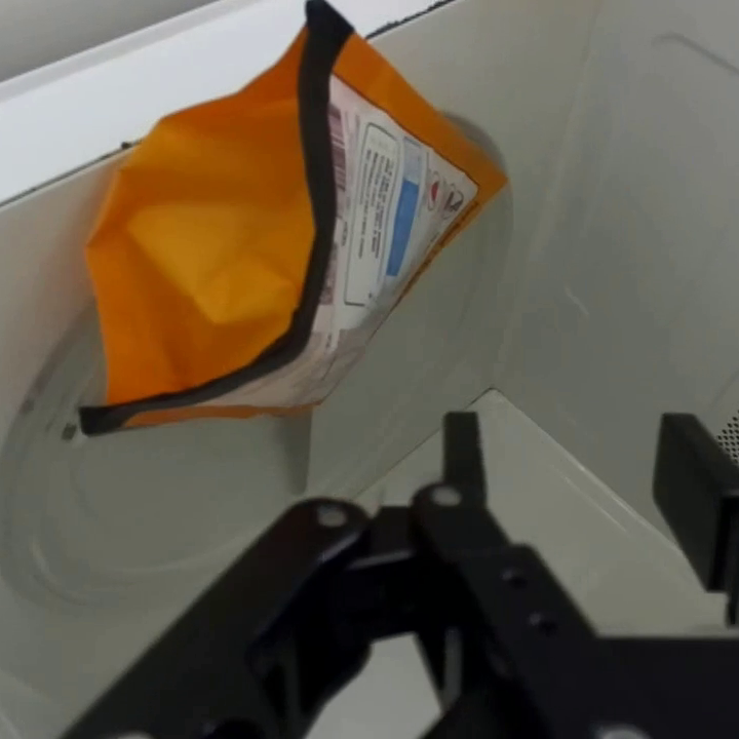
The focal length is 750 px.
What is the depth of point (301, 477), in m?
0.403
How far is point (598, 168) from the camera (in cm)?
36.7
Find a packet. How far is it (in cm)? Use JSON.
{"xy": [297, 188], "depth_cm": 21.4}
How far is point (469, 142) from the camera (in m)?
0.290
